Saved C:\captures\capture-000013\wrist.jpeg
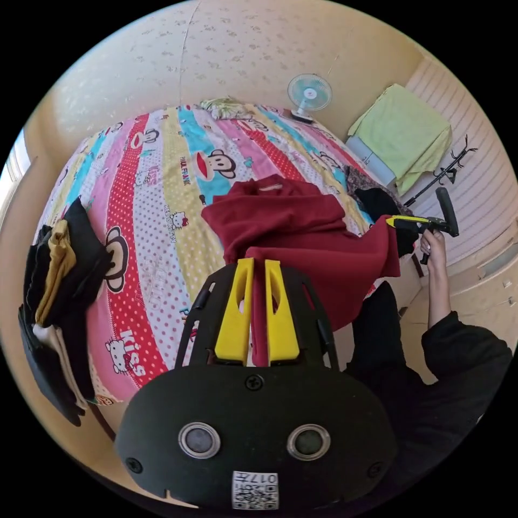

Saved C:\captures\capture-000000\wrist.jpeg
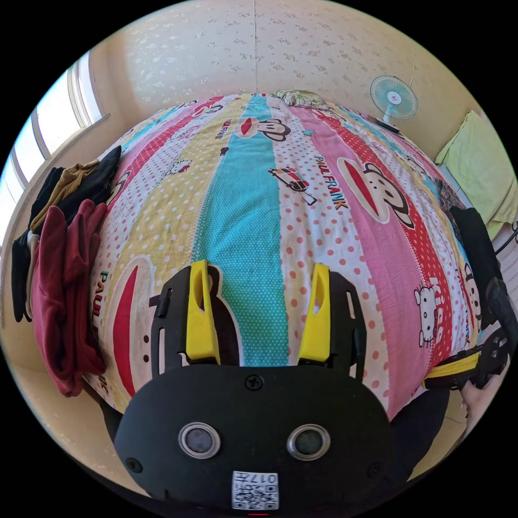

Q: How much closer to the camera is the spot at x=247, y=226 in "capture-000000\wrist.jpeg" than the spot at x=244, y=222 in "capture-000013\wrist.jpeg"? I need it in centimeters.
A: 19.4 cm.
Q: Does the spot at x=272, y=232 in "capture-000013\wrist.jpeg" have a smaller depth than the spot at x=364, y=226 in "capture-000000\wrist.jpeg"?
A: No.
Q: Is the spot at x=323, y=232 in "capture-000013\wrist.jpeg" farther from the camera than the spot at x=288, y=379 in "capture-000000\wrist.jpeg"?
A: Yes.
